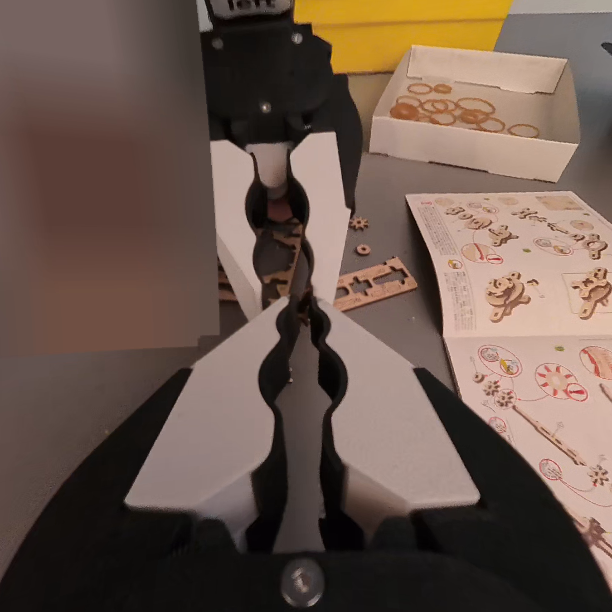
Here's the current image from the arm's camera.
Looking at the slotted wooden strip seen at (373, 286) and the white cardboard tray seen at (472, 156), what sits nearer the lens is the slotted wooden strip.
The photo places the surface at (398, 165) at a depth of 0.348m.
In this photo, of the surface at (393, 370) and the surface at (298, 78), the one closer to the camera is the surface at (393, 370).
As the crow flies, the surface at (384, 310) to the white cardboard tray seen at (472, 156) is 0.187m.
Out of the surface at (593, 393) and the surface at (171, 394), the one further from the camera is the surface at (593, 393).
The distance between the lens and the surface at (384, 310) is 0.239m.
The surface at (6, 400) has a depth from the camera of 0.204m.
From the slotted wooden strip seen at (373, 286) to the surface at (393, 370) it is 0.159m.
